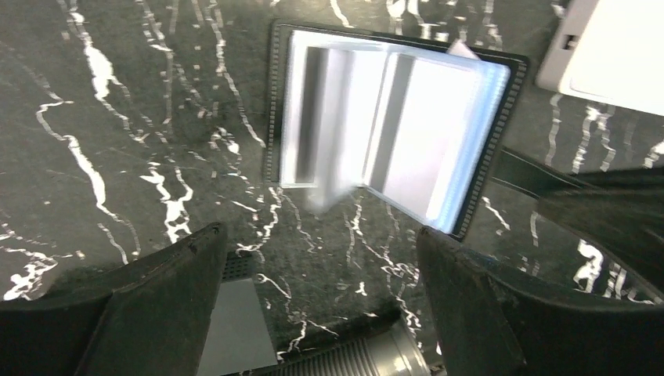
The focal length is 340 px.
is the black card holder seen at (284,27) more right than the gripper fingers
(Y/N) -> N
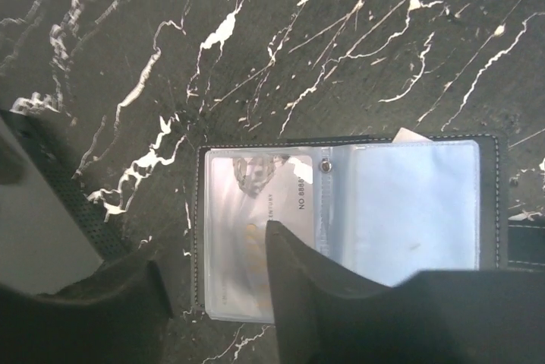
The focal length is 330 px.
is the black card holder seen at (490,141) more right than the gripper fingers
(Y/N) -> Y
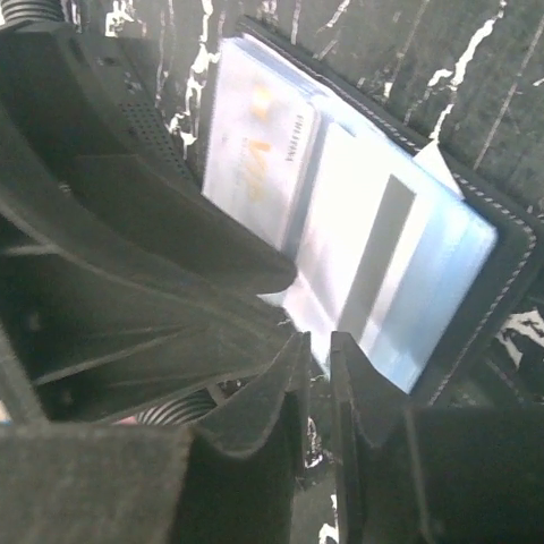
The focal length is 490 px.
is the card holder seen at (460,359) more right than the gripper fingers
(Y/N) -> Y
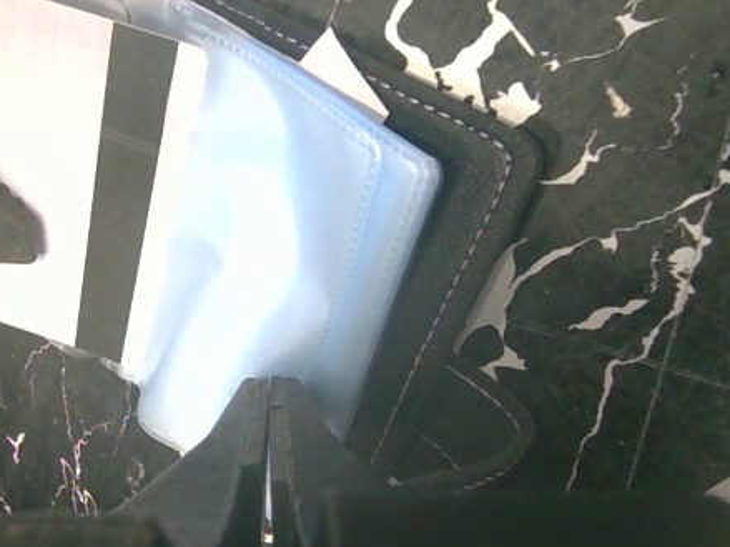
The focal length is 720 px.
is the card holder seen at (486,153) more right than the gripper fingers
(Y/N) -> Y
